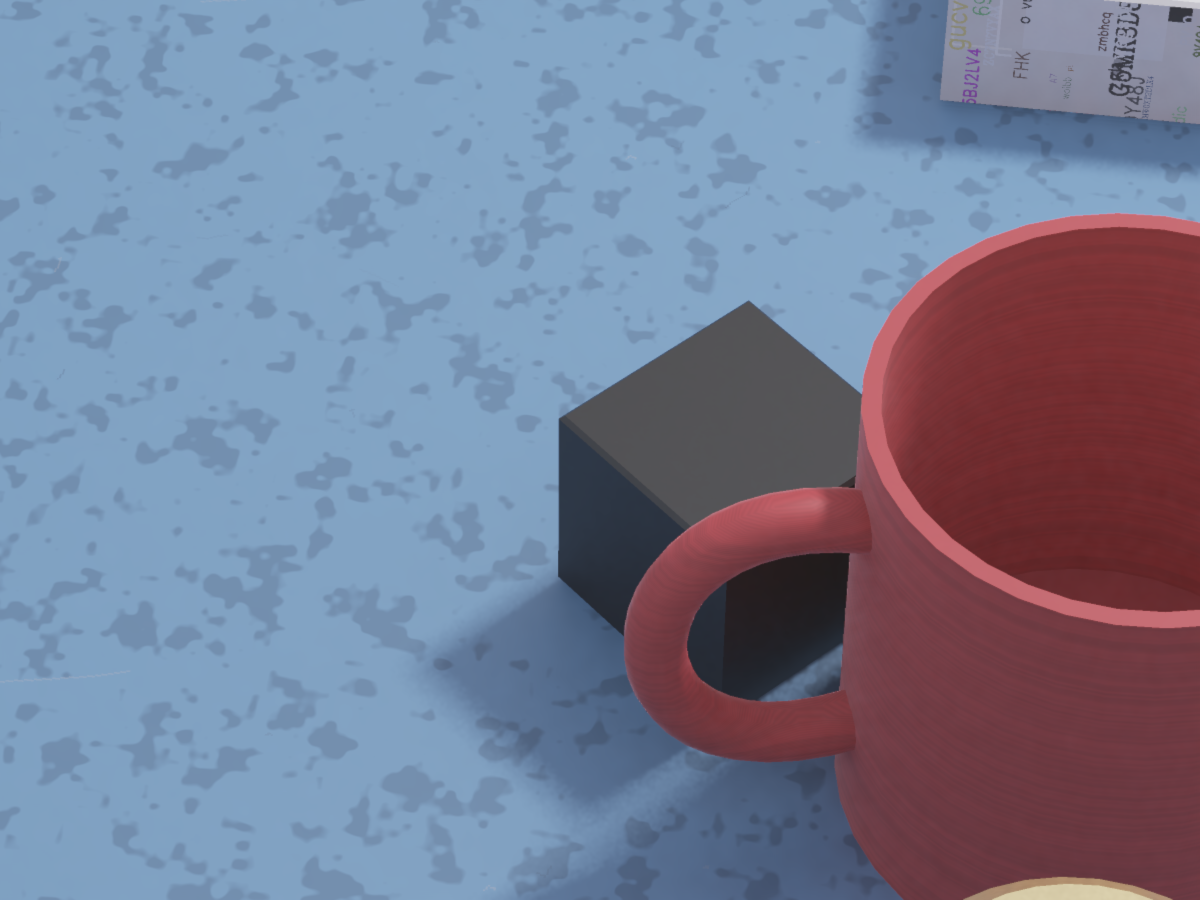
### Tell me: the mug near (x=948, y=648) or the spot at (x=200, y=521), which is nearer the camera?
the mug near (x=948, y=648)

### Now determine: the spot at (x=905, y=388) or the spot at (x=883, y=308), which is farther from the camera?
the spot at (x=883, y=308)

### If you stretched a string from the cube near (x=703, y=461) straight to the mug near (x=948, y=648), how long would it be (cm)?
approx. 7 centimeters

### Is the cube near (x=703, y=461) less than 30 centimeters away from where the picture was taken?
no

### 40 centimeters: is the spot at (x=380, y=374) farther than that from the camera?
yes

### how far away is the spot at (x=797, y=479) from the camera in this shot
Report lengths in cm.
approx. 72 centimeters

